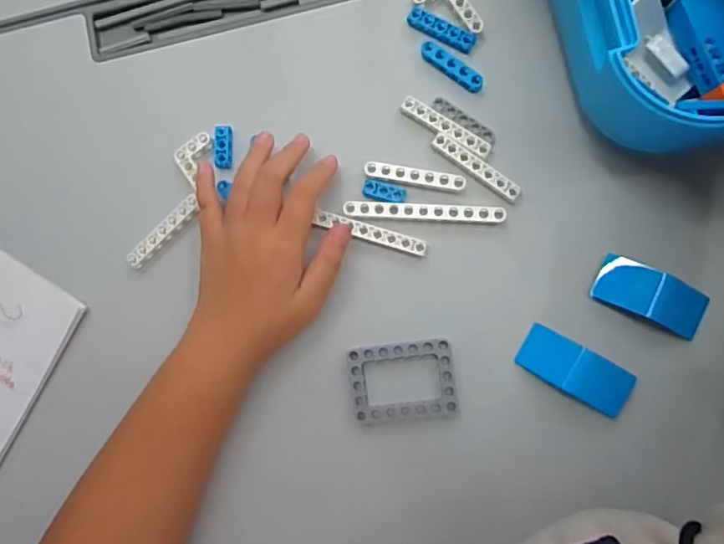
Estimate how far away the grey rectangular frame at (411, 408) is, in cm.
39.8
